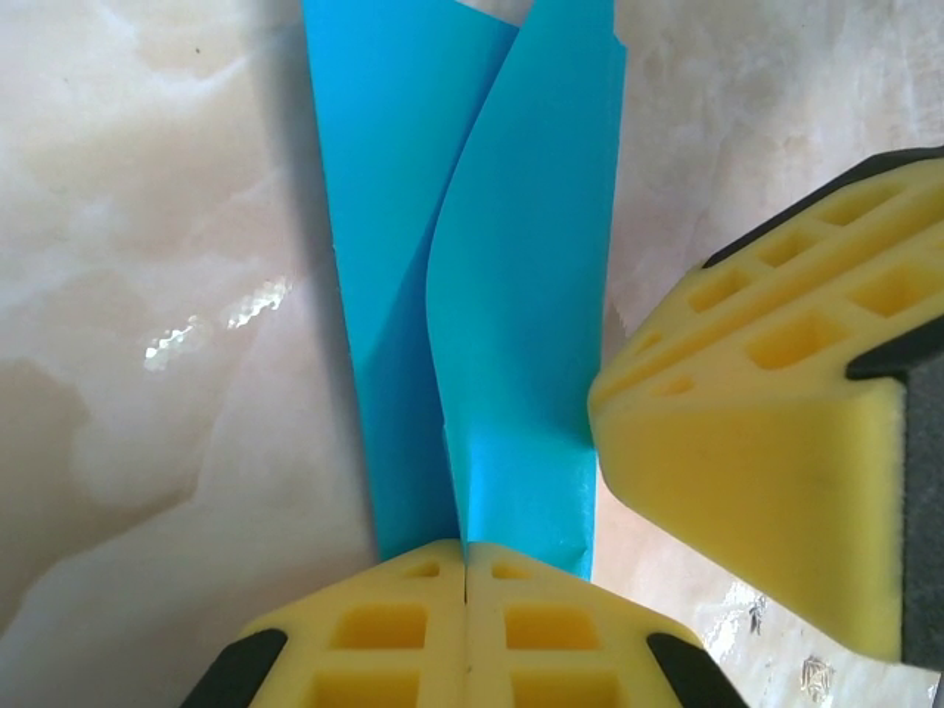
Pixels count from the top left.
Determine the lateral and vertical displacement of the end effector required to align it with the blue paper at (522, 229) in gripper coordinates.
1.0 centimeters to the right; 4.7 centimeters up
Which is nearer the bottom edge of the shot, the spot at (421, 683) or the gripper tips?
the spot at (421, 683)
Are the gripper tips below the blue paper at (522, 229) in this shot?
yes
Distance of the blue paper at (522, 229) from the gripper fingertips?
5.9 centimeters
